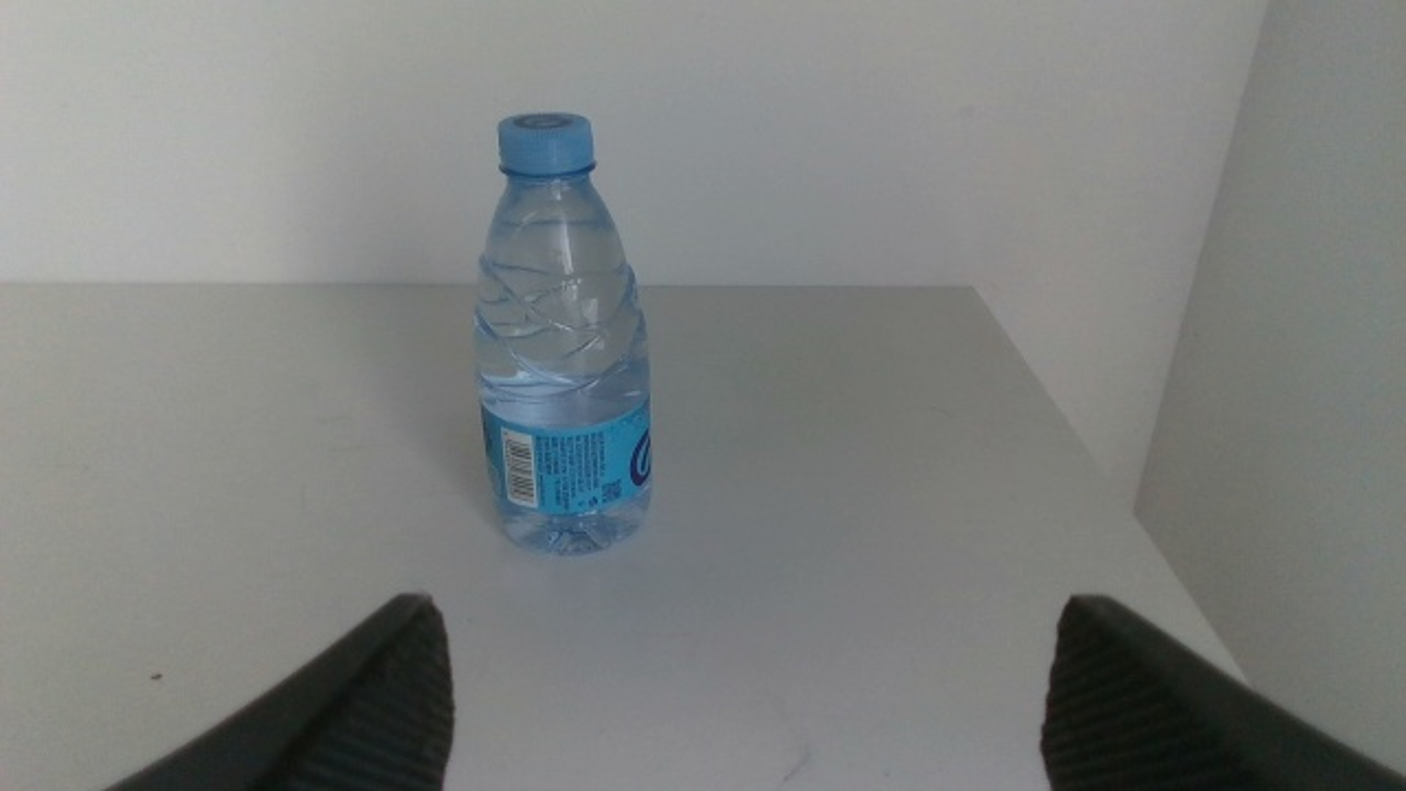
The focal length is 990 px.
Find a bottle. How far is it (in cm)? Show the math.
Location: (559, 319)
Edges: (546, 115), (573, 552)
Size in the image = √((573 − 546)² + (552 − 115)²) = 438 px
Actual size ≈ 16.5 cm
Depth = focal length × actual size ÷ size in the image = 990 × 16.5 ÷ 438 = 37.3 cm
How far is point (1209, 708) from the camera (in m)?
0.088
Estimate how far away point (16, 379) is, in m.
0.522
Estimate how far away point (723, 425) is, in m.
0.510
